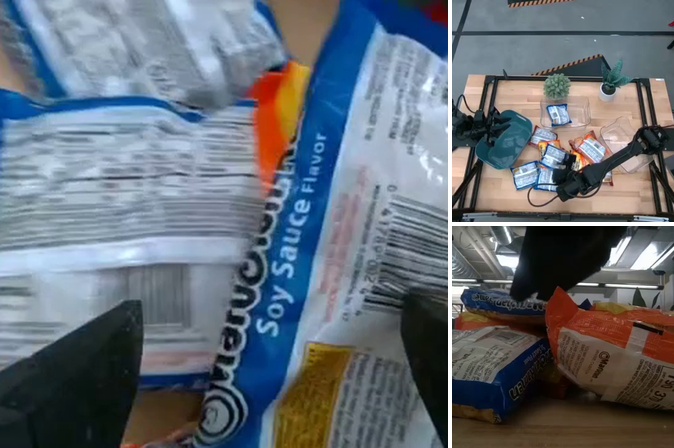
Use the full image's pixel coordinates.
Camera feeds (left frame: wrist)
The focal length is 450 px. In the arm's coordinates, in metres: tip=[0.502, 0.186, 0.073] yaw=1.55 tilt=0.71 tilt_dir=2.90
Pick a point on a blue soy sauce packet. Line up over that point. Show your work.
Blue soy sauce packet: at (371, 237)
Going straight down, the gripper lands at: (275, 327)
Offset right in the image: about 0.023 m
Offset up in the image: about 0.022 m
Image right, in the arm's axes = (cos(yaw), sin(yaw)) = (cos(1.55), sin(1.55)) = (0.021, 1.000)
Image up, in the arm's axes = (-sin(yaw), cos(yaw)) = (-1.000, 0.021)
Move = offset right * image right + offset up * image up = 0.023 * (0.021, 1.000) + 0.022 * (-1.000, 0.021) = (-0.022, 0.023) m
Goal = tip + move = (0.502, 0.186) + (-0.022, 0.023) = (0.480, 0.209) m
Length of the move = sqrt((-0.022)^2 + 0.023^2) = 0.032 m
Lined up before moving (within 0.02 m)? 0.032 >= 0.02, so no
